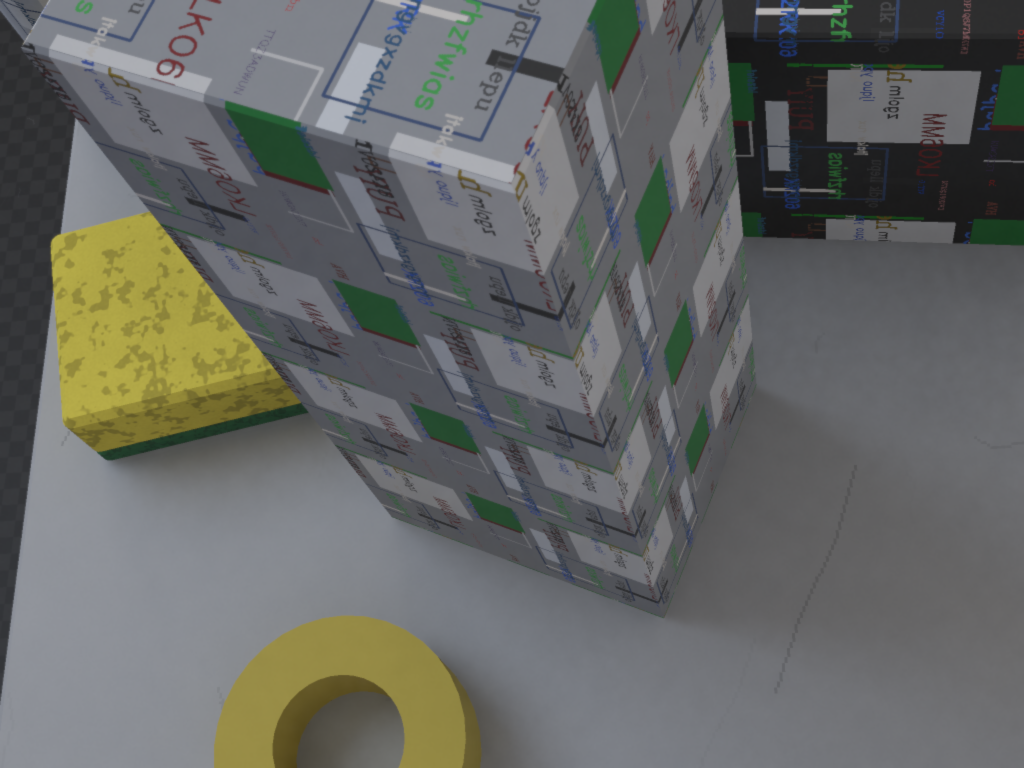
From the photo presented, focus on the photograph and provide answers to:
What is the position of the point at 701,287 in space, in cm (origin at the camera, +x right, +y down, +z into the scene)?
(3.7, -1.9, 30.9)

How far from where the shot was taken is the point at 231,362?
0.40 meters

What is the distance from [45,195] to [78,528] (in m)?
1.25

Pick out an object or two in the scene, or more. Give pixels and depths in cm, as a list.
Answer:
- box (458, 245): 21.8 cm

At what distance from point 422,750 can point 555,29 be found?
0.689 feet

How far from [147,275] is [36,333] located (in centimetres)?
118.2

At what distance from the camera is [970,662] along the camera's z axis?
0.37 m

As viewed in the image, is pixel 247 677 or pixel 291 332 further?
pixel 247 677

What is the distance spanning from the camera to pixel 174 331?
1.346 feet

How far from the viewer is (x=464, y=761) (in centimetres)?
36.3

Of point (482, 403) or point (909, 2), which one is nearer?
point (482, 403)

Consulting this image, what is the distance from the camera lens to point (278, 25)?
21.1 centimetres

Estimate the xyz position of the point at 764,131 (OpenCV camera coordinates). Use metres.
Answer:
(0.060, -0.060, 0.372)

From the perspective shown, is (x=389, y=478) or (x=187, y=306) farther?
(x=187, y=306)

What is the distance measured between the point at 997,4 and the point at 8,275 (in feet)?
4.54

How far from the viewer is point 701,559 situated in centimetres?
39.0

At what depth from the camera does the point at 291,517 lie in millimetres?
414

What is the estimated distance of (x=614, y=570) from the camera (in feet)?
1.18
